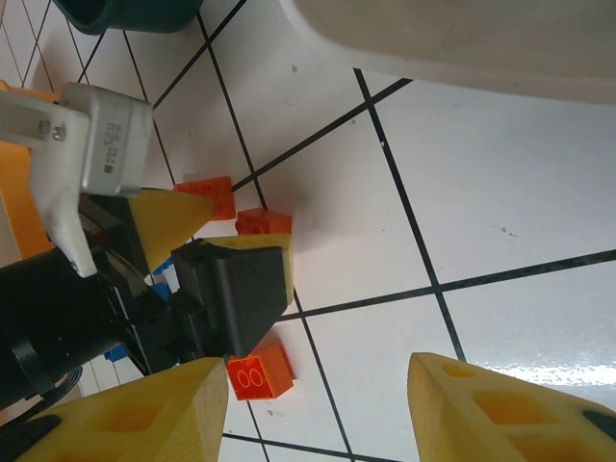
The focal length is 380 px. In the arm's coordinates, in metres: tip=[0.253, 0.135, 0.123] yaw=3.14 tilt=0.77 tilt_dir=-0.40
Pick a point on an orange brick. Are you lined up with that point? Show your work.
Orange brick: pixel (255, 220)
Where the gripper would land, going straight down: (475, 271)
Gap right in the image ≈ -0.130 m
Gap up in the image ≈ 0.016 m
Image right, in the arm's axes = (cos(yaw), sin(yaw)) = (cos(3.14), sin(3.14)) = (-1.000, 0.002)
Image up, in the arm's axes = (-sin(yaw), cos(yaw)) = (-0.002, -1.000)
Move = gap right · image right + gap up · image up = -0.130 · (-1.000, 0.002) + 0.016 · (-0.002, -1.000) = (0.130, -0.016) m
New position = tip + move = (0.253, 0.135) + (0.130, -0.016) = (0.383, 0.119) m
Distance to move = √(0.130² + (-0.016)²) = 0.131 m
Lined up (within 0.02 m)? 0.131 ≥ 0.02, so no
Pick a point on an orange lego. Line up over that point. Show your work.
Orange lego: pixel (215, 188)
Where the gripper would land, going straight down: (475, 271)
Gap right in the image ≈ -0.184 m
Gap up in the image ≈ 0.035 m
Image right, in the arm's axes = (cos(yaw), sin(yaw)) = (cos(3.14), sin(3.14)) = (-1.000, 0.002)
Image up, in the arm's axes = (-sin(yaw), cos(yaw)) = (-0.002, -1.000)
Move = gap right · image right + gap up · image up = -0.184 · (-1.000, 0.002) + 0.035 · (-0.002, -1.000) = (0.184, -0.035) m
New position = tip + move = (0.253, 0.135) + (0.184, -0.035) = (0.437, 0.100) m
Distance to move = √(0.184² + (-0.035)²) = 0.187 m
Lined up before moving (within 0.02 m)? 0.187 ≥ 0.02, so no
